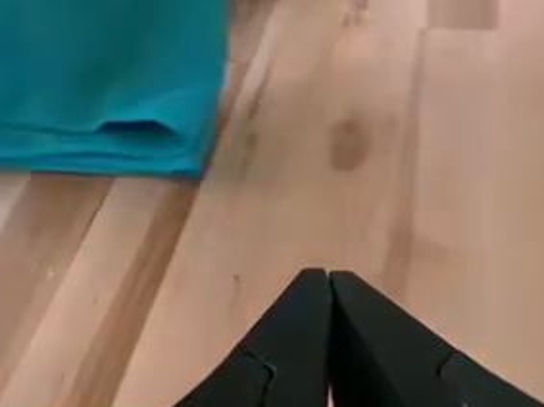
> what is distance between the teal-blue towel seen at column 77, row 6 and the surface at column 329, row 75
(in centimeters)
roughly 13.6 cm
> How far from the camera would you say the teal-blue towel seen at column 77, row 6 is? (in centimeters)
About 28.2 cm from the camera.
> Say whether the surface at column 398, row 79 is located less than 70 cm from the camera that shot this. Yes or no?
Yes
